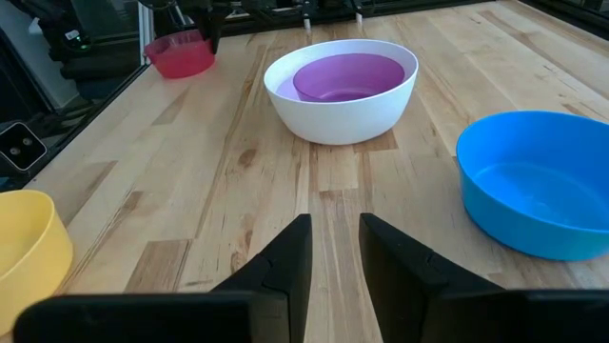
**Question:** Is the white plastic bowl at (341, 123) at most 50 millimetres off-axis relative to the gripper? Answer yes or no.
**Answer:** yes

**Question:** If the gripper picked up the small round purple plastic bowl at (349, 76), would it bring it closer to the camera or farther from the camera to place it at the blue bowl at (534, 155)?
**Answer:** closer

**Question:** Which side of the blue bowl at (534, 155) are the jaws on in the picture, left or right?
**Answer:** left

